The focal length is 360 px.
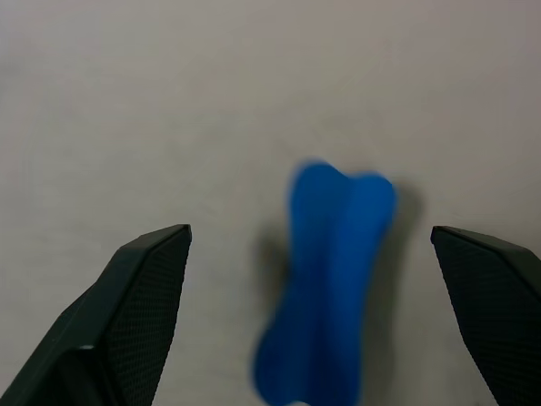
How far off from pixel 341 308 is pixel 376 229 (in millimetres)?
28

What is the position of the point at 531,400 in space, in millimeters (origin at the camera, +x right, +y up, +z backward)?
(47, -35, -64)

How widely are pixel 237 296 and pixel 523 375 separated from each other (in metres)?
0.08

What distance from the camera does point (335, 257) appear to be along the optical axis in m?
0.12

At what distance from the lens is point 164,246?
0.08 meters

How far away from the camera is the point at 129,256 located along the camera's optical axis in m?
0.07

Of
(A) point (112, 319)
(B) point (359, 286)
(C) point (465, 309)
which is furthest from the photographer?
(B) point (359, 286)

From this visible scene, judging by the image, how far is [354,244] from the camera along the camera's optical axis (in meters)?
0.12

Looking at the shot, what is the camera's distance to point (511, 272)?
6.9 cm

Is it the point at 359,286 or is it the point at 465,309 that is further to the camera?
the point at 359,286

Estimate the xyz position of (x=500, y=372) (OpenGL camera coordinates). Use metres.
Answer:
(0.046, -0.034, -0.071)

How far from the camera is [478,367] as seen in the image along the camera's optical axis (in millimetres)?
78

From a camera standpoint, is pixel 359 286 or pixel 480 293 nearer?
pixel 480 293

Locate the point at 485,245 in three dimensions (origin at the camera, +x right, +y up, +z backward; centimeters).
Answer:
(4.7, -0.9, -7.7)

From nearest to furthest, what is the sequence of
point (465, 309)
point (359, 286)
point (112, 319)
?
1. point (112, 319)
2. point (465, 309)
3. point (359, 286)

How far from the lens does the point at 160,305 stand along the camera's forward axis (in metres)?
0.08

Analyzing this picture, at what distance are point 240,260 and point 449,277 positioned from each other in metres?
0.07

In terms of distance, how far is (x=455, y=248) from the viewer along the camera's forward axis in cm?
8.9

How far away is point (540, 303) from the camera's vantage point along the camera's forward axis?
0.06 meters

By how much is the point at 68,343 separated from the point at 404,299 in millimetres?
94

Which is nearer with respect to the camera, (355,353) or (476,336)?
(476,336)

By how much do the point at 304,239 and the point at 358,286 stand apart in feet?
0.08
